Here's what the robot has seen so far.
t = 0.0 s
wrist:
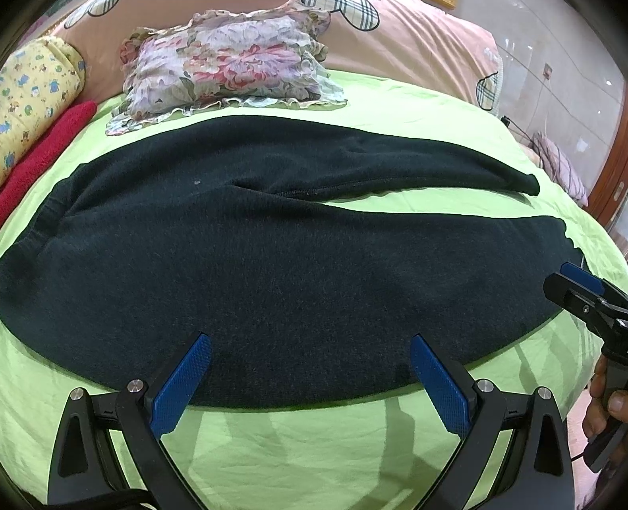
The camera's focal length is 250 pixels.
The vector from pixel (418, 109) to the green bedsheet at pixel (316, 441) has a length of 59.6 centimetres.
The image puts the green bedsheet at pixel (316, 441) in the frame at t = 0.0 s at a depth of 9.9 centimetres.
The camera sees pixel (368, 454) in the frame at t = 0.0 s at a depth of 9.4 centimetres.
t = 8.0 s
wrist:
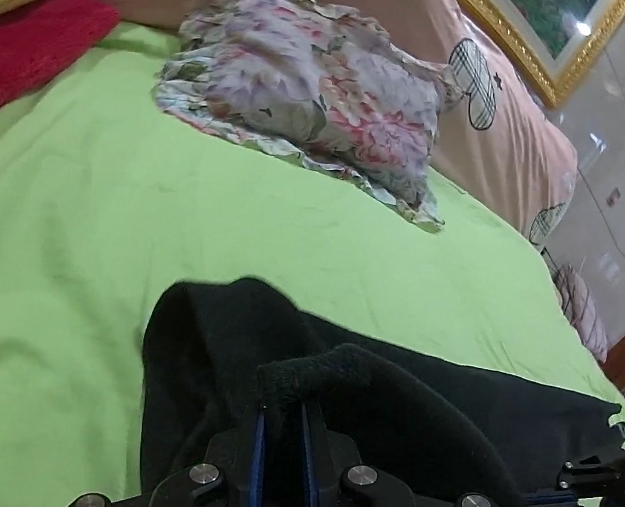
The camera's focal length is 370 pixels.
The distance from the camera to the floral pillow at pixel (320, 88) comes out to 43.4 centimetres.
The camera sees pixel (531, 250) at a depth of 91.9 centimetres.
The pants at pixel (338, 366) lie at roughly 11.8 centimetres from the camera.
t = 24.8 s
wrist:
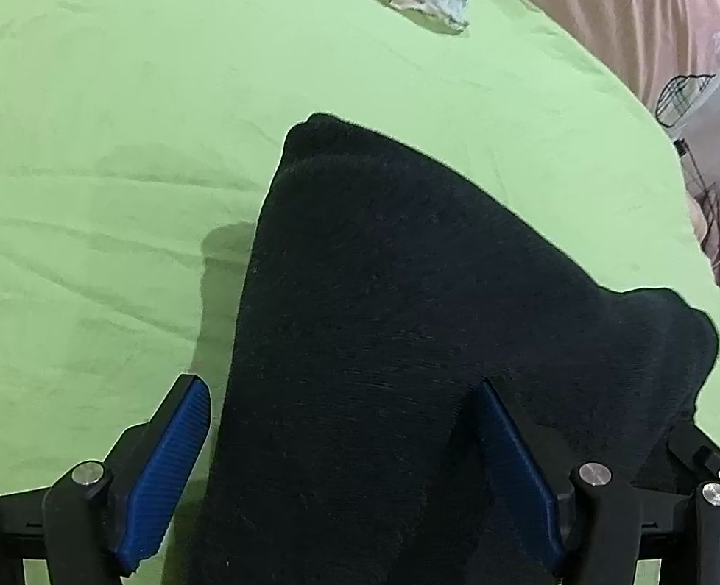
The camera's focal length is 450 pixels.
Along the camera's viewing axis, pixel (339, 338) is 11.9 centimetres out.
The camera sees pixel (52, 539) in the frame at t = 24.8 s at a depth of 5.2 centimetres.
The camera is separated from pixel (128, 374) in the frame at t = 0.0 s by 9.8 centimetres.
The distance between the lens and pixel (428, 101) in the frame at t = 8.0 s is 53.3 centimetres.
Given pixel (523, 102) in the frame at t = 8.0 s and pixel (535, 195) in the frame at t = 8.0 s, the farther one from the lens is pixel (535, 195) in the frame at t = 8.0 s.
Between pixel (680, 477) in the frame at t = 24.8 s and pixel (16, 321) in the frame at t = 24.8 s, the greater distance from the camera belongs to pixel (680, 477) in the frame at t = 24.8 s.
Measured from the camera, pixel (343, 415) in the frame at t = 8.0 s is 12.3 centimetres away.
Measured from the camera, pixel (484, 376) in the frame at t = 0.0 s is 11.8 centimetres away.
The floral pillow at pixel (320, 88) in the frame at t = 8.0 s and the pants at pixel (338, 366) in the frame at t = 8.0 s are 39.9 centimetres apart.
